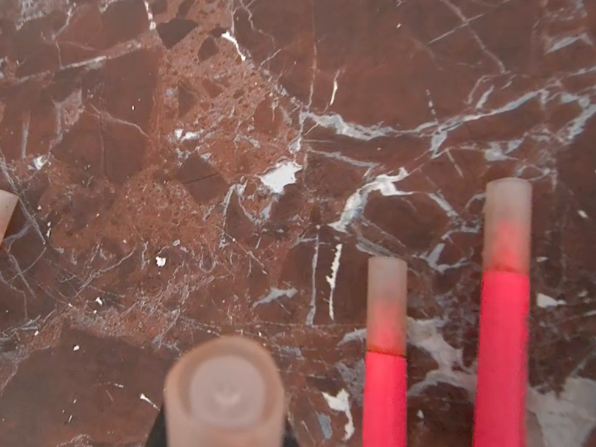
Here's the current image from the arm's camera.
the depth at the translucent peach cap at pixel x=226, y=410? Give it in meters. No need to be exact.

0.06 m

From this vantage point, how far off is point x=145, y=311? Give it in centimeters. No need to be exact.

21 cm

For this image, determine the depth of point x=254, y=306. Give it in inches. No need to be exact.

8 in

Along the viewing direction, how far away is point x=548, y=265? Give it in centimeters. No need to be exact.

19 cm

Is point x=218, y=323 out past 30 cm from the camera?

no

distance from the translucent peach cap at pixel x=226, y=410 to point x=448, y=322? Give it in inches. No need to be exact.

6 in

